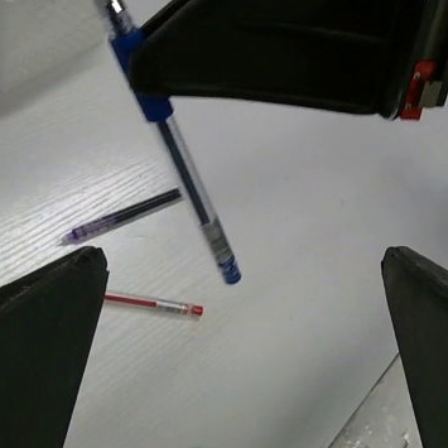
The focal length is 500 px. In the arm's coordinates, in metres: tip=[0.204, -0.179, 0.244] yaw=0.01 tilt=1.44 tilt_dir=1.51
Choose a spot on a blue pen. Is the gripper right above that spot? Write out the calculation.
Blue pen: pixel (125, 35)
Going straight down, the gripper lands at: (103, 386)
Error right in the image ≈ -0.046 m, ignoring height (the point only appears right of the landing spot because of the viewpoint)
Error up in the image ≈ 0.051 m
Image right, in the arm's axes = (cos(yaw), sin(yaw)) = (cos(0.01), sin(0.01)) = (1.000, 0.010)
Image up, in the arm's axes = (-sin(yaw), cos(yaw)) = (-0.010, 1.000)
Move = error right × image right + error up × image up = -0.046 × (1.000, 0.010) + 0.051 × (-0.010, 1.000) = (-0.047, 0.051) m
Target = tip + move = (0.204, -0.179) + (-0.047, 0.051) = (0.157, -0.128) m
Distance to move = √((-0.047)² + 0.051²) = 0.069 m
Lined up (within 0.02 m)? 0.069 ≥ 0.02, so no
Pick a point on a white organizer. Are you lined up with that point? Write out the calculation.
White organizer: pixel (15, 37)
Going straight down, the gripper lands at: (103, 386)
Error right in the image ≈ -0.108 m
Error up in the image ≈ 0.220 m
Image right, in the arm's axes = (cos(yaw), sin(yaw)) = (cos(0.01), sin(0.01)) = (1.000, 0.010)
Image up, in the arm's axes = (-sin(yaw), cos(yaw)) = (-0.010, 1.000)
Move = error right × image right + error up × image up = -0.108 × (1.000, 0.010) + 0.220 × (-0.010, 1.000) = (-0.110, 0.219) m
Target = tip + move = (0.204, -0.179) + (-0.110, 0.219) = (0.094, 0.040) m
Distance to move = √((-0.110)² + 0.219²) = 0.245 m
Lined up (within 0.02 m)? 0.245 ≥ 0.02, so no
